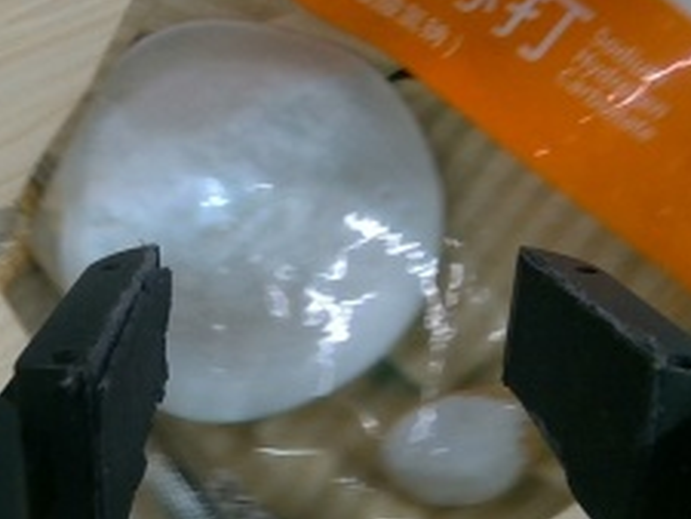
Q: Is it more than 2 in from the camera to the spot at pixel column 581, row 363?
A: Yes.
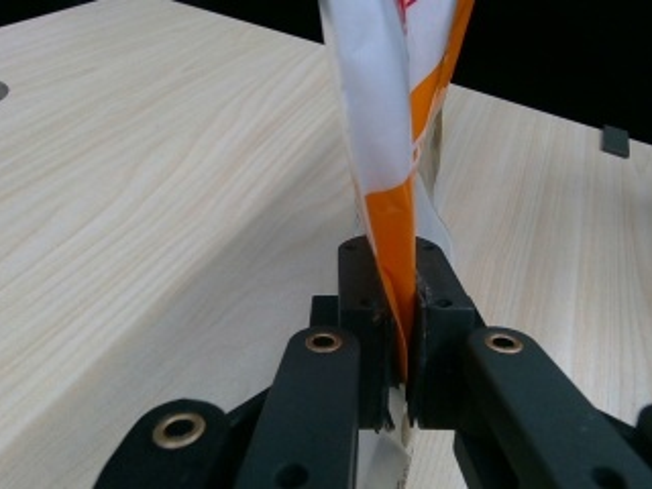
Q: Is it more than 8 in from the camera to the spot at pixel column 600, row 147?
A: Yes.
